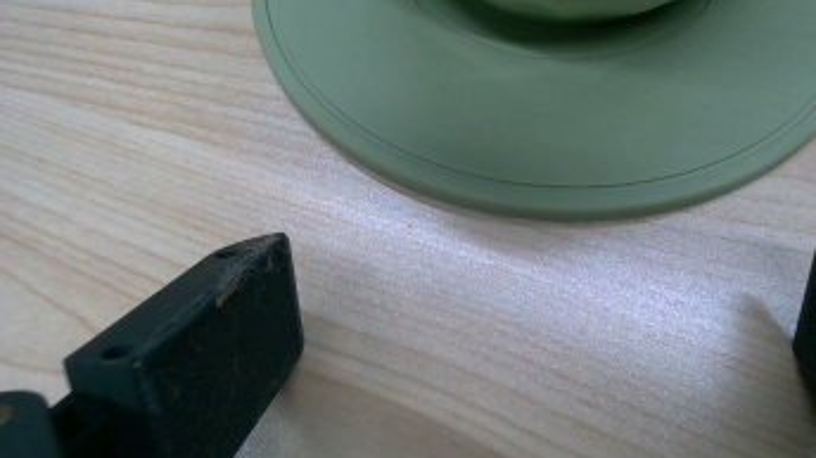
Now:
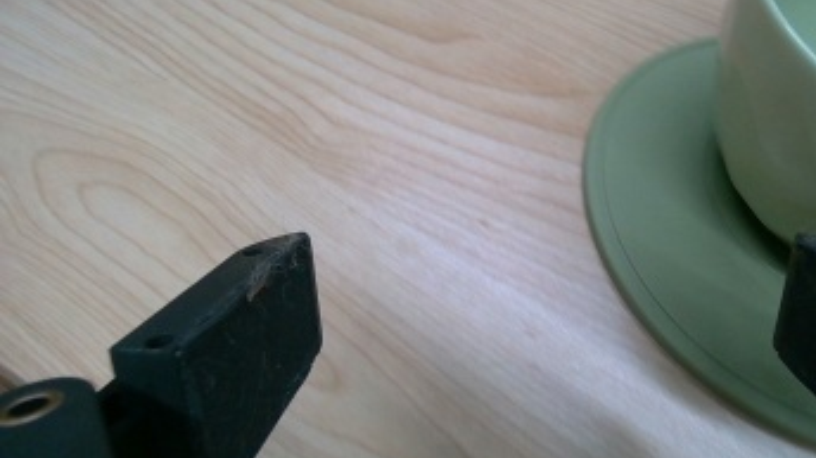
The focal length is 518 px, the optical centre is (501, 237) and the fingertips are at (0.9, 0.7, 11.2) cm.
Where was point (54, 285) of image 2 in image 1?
out of view
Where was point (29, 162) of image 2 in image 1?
out of view
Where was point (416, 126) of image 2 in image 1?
out of view
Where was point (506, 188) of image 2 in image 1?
[161, 25]
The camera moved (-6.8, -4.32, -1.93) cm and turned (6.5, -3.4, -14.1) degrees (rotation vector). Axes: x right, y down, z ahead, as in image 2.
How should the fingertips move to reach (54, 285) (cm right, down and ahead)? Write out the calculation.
Match in image 1: out of view, so can't triangulate
Depth: about 13.8 cm
Right of the camera: about -12.1 cm
Down from the camera: about 1.3 cm
Offset = (right, down, depth) - fingertips = (-12.1, 1.3, 13.8) - (0.9, 0.7, 11.2) = (-13.0, 0.6, 2.6) cm
Is that point where the fingertips would close? no
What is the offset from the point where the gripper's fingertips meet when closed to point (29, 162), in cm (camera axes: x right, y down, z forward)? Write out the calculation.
Match in image 1: out of view, so can't triangulate
Depth: about 15.9 cm
Right of the camera: about -14.7 cm
Down from the camera: about -2.3 cm
Offset = (right, down, depth) - fingertips = (-14.7, -2.3, 15.9) - (0.9, 0.7, 11.2) = (-15.6, -3.0, 4.7) cm
Is that point where the fingertips would close? no
